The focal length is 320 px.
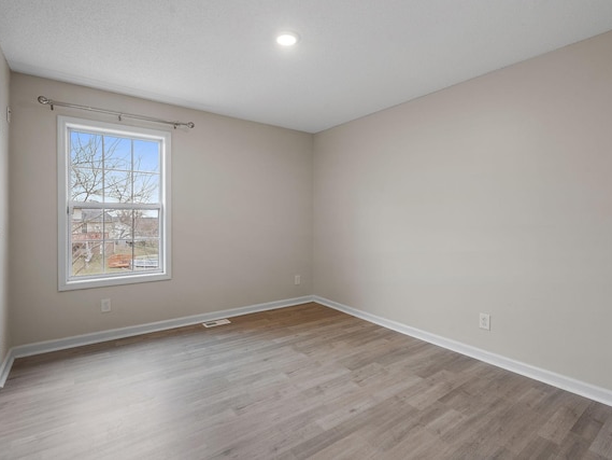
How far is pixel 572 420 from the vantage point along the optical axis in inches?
79.0

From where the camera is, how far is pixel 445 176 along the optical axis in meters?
3.11

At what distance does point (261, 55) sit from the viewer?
2.46m

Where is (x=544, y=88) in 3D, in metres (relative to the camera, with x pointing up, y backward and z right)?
(1.05, -2.46, 1.78)

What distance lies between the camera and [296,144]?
4.53m

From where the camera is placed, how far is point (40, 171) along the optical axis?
280 cm

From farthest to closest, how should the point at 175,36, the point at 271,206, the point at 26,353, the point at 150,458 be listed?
1. the point at 271,206
2. the point at 26,353
3. the point at 175,36
4. the point at 150,458

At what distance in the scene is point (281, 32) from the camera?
7.10 ft

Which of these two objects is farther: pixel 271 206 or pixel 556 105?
pixel 271 206

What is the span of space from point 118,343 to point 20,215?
1412 mm

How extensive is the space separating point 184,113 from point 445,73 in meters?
2.66

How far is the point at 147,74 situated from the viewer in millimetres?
2757

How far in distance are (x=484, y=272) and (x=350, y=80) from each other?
206 cm

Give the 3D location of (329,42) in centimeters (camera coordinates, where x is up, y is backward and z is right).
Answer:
(132, -229, 17)

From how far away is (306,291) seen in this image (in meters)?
4.70

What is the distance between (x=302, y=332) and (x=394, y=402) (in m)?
1.42

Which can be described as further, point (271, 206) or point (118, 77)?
point (271, 206)

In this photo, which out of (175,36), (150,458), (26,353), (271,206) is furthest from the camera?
(271,206)

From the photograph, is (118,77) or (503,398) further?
(118,77)

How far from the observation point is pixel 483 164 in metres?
2.83

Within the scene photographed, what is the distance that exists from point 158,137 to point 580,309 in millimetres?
3990

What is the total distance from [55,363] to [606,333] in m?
4.11

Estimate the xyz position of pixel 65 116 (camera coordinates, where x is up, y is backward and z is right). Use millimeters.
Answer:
(1029, -2886, -2196)
